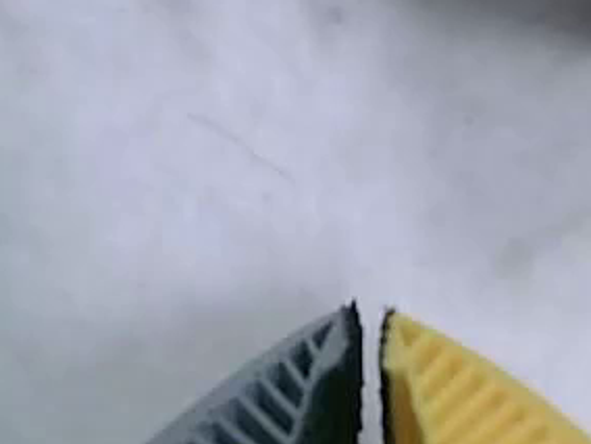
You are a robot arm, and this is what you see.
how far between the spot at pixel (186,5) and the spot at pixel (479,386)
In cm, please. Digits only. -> 11.3
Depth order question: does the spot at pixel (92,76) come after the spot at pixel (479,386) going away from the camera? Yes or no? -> Yes.
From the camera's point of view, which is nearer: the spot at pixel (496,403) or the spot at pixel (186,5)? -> spot at pixel (496,403)
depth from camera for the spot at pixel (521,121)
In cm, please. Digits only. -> 18.3
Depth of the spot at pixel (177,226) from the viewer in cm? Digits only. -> 19.7
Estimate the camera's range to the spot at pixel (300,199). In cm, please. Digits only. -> 19.2
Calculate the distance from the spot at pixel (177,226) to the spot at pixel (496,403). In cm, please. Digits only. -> 9.7
